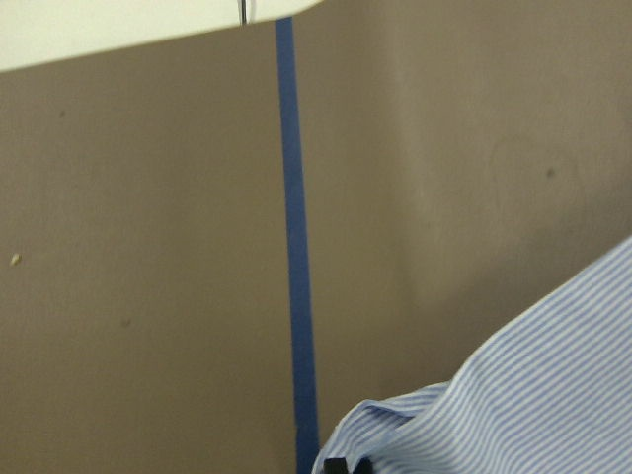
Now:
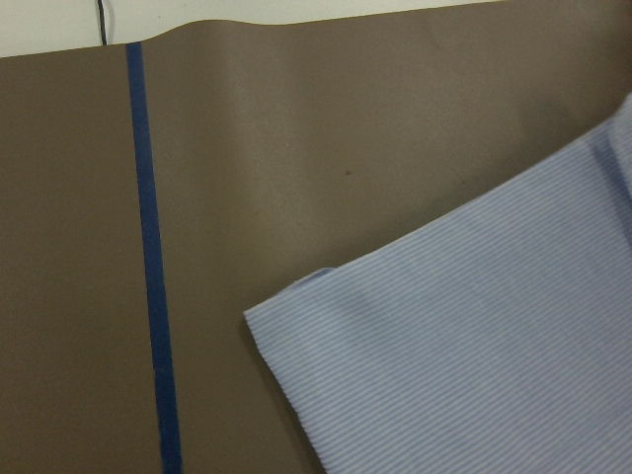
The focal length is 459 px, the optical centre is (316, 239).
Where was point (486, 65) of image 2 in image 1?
out of view
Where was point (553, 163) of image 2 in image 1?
out of view
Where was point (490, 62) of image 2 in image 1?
out of view
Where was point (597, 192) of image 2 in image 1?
out of view
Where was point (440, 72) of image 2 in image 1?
out of view
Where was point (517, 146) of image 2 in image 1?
out of view
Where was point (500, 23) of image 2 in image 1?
out of view
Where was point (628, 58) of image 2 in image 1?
out of view
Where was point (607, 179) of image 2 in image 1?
out of view
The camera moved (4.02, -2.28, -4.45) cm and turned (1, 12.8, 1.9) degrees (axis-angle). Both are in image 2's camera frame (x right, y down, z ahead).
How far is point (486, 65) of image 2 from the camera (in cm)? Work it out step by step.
Same point in image 1: out of view, so can't triangulate
Depth by eye ≈ 31.3 cm
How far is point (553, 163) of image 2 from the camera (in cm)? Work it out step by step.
Same point in image 1: out of view, so can't triangulate
Depth by eye ≈ 28.3 cm
